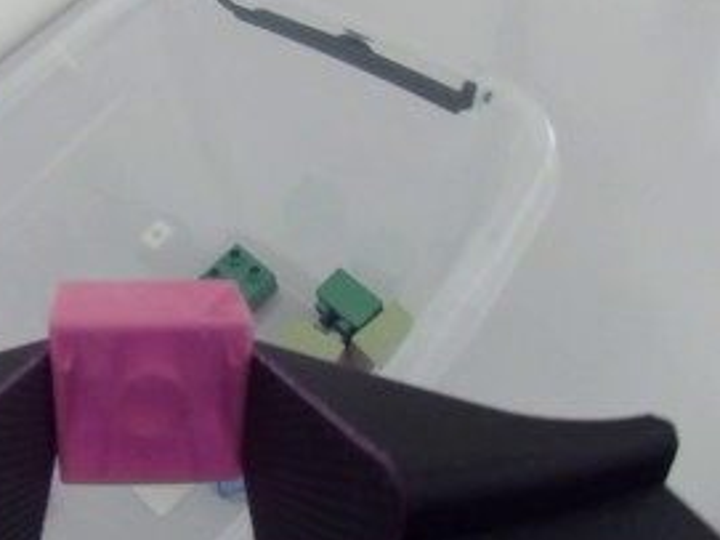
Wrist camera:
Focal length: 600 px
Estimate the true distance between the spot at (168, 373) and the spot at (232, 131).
229 mm
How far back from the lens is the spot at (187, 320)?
90 mm
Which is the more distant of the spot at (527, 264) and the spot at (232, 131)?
the spot at (527, 264)
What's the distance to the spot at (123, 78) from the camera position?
238 mm
